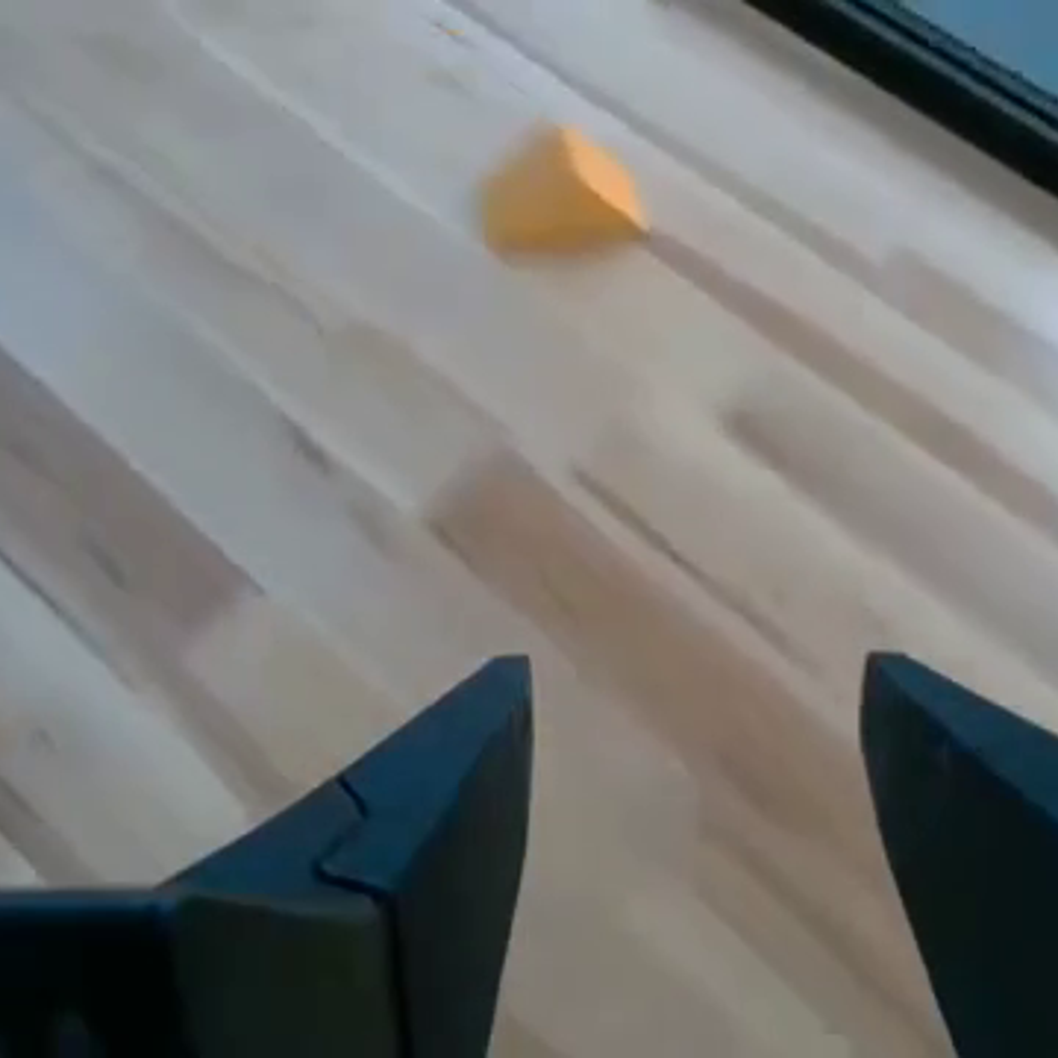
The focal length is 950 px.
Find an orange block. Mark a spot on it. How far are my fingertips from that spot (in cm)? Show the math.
Where the fingertips would meet: at (710, 696), depth ≈ 10.9 cm
Orange block: at (562, 207), depth ≈ 33.0 cm
Forward = object depth - fingertip depth = 33.0 - 10.9 = 22.1 cm
Right of the fingertips ≈ -3.0 cm
Down from the fingertips ≈ -13.2 cm
Distance = √(forward² + right² + down²) = √(22.1² + (-3.0)² + (-13.2)²) = 25.9 cm
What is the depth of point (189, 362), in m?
0.306
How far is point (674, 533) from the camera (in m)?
0.300
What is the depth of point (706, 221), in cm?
35.8
